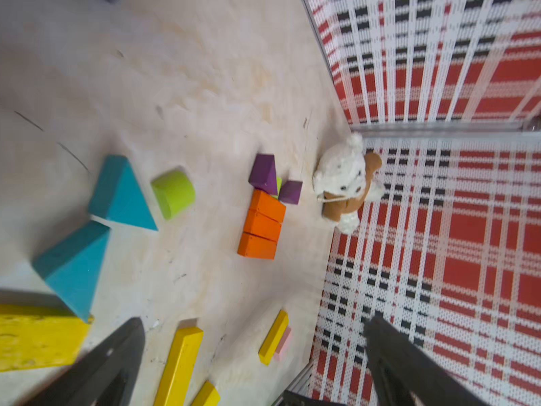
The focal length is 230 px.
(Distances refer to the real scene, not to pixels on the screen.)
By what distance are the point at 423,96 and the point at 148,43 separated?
2.244 feet

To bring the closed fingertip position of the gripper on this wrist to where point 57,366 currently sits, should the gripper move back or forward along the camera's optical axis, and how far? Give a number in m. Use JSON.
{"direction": "forward", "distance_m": 0.043}

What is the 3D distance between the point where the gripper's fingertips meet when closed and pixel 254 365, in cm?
39.0

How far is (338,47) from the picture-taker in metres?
0.543

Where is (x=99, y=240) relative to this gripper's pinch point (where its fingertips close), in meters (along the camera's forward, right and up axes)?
(0.041, -0.101, 0.028)

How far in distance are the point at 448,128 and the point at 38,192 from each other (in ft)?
2.941

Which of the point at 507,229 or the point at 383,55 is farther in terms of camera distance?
the point at 507,229

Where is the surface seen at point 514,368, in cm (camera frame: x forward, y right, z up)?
(57.8, 56.2, -36.1)

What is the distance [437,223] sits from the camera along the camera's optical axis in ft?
2.288

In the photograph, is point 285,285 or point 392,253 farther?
point 392,253

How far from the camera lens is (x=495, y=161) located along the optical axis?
666mm

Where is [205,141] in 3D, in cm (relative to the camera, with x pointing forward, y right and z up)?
(24.0, -7.1, 6.1)

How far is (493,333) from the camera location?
1.981ft

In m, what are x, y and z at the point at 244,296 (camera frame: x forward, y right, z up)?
(0.350, -0.042, -0.134)

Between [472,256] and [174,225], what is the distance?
0.767m

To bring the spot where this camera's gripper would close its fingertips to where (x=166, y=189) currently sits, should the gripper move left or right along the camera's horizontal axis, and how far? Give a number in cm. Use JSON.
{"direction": "left", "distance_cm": 8.3}

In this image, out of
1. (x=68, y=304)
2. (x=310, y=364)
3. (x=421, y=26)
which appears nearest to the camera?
(x=68, y=304)

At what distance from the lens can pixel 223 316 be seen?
312mm

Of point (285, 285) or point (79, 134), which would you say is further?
point (285, 285)

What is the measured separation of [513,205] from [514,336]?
29.6 cm

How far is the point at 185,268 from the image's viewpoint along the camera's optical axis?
0.240m

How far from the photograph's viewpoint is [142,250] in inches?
7.65

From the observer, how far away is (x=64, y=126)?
5.32 inches

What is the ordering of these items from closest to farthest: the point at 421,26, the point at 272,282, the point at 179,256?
1. the point at 179,256
2. the point at 272,282
3. the point at 421,26

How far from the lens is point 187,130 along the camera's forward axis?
0.218 m

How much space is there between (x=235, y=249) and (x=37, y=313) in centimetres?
20.8

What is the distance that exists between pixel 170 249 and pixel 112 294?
2.31 inches
